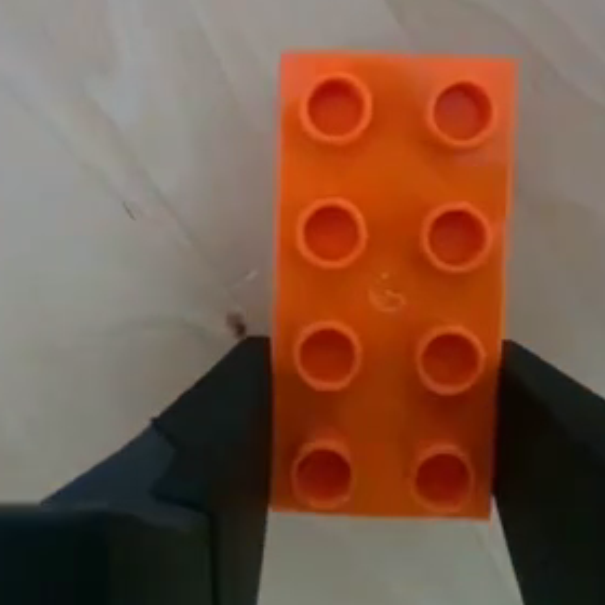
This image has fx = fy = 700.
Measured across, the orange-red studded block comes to 3 cm.
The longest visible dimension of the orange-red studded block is 6 cm.
